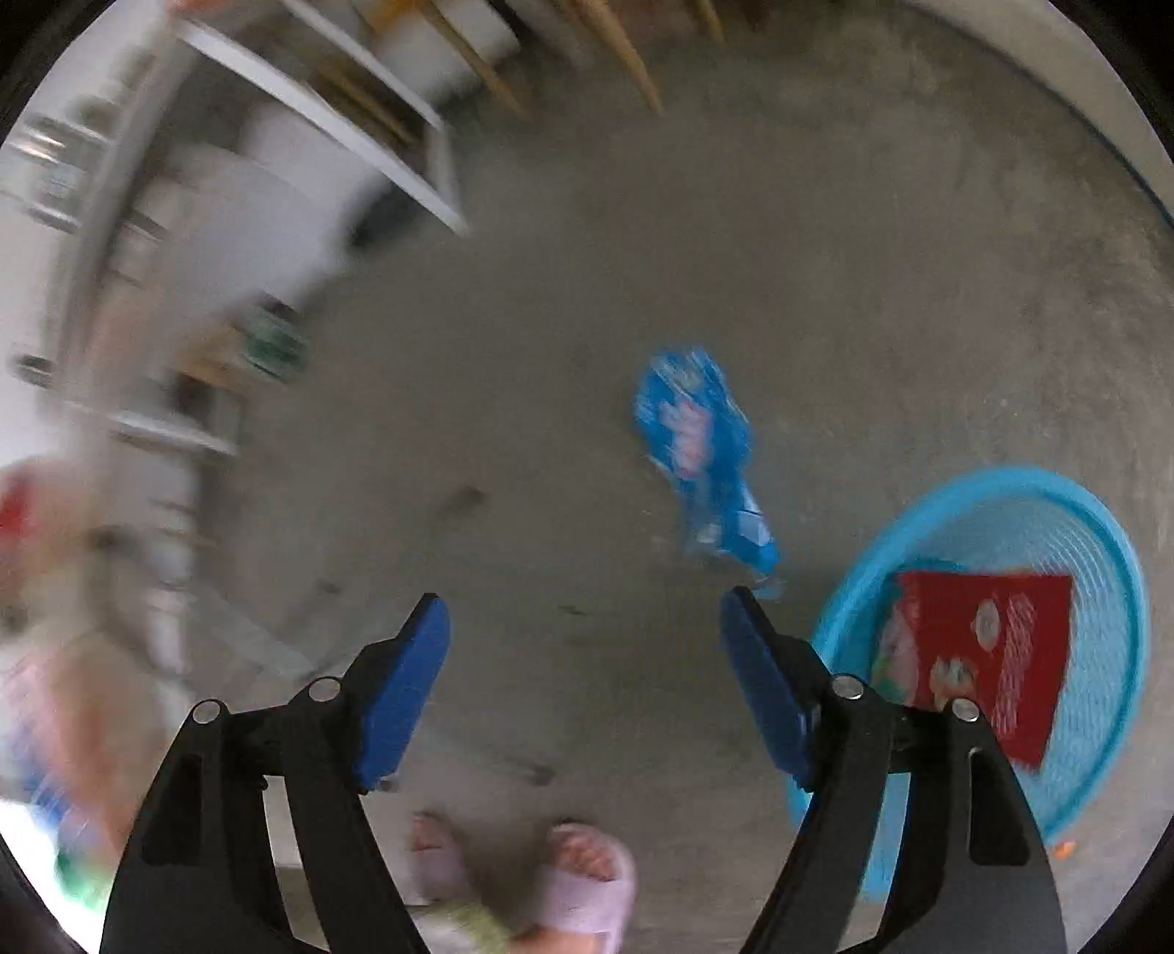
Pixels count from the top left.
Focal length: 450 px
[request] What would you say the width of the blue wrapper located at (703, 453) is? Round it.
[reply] 0.09 m
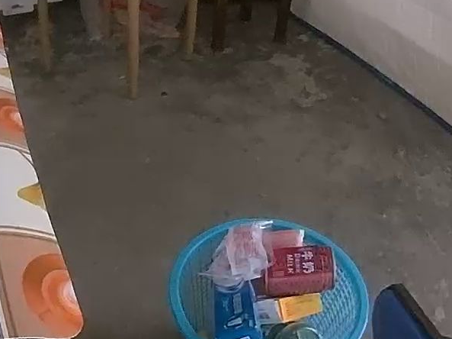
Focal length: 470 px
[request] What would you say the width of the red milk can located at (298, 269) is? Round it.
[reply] 0.06 m
